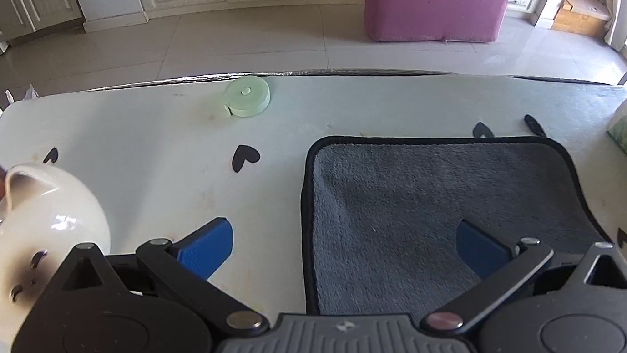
Query: Of the pale green round tape measure and the grey plush towel, which has the smaller depth?
A: the pale green round tape measure B: the grey plush towel
Result: B: the grey plush towel
Query: how wide the pale green round tape measure is?
A: 35 mm B: 50 mm
Result: B: 50 mm
